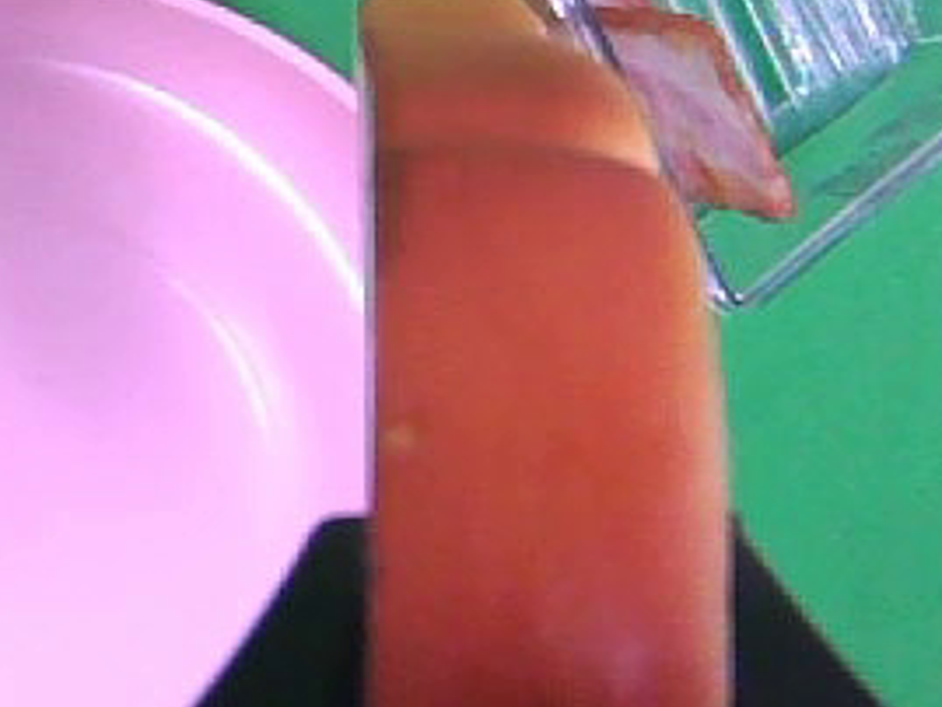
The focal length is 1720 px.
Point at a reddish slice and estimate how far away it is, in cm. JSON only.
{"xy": [544, 670], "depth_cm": 8.1}
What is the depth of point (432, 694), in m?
0.081
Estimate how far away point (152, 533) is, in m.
0.329
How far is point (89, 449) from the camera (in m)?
0.327
